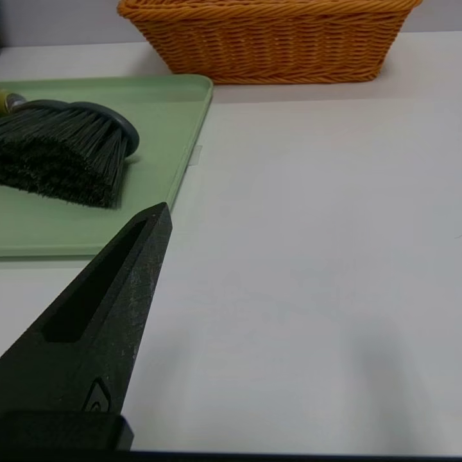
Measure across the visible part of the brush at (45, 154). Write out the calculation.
True span ≈ 7.5 cm
Edges: (36, 193), (58, 101)
Apparent span = √((58 - 36)² + (193 - 101)²) = 95 px
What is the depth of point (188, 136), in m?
0.37
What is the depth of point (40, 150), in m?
0.28
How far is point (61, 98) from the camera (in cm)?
44.1
